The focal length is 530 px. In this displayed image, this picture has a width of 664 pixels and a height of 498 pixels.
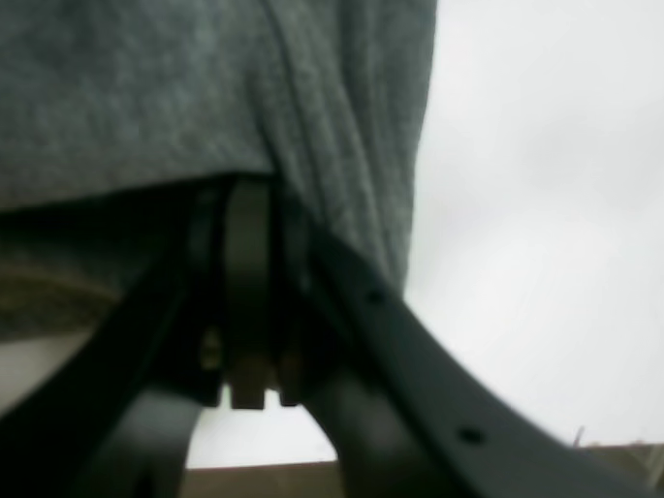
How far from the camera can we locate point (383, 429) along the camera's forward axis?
2.71 inches

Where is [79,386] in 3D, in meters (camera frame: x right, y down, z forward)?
(-0.031, 0.017, 0.062)

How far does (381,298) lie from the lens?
0.280ft

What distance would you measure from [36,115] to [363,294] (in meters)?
0.070

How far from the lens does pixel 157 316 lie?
77mm

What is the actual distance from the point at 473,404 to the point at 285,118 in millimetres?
67

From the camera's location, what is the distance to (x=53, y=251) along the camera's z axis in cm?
11.4

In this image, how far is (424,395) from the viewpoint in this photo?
2.58 inches

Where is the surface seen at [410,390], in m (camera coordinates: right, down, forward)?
(0.009, 0.017, 0.066)

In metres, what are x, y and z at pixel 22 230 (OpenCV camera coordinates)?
(-0.070, -0.004, 0.113)

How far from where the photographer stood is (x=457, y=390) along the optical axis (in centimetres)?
6.8

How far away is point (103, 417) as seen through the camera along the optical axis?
2.27 inches

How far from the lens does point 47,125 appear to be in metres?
0.096

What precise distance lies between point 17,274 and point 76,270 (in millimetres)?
14

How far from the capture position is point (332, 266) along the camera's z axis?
0.091 metres
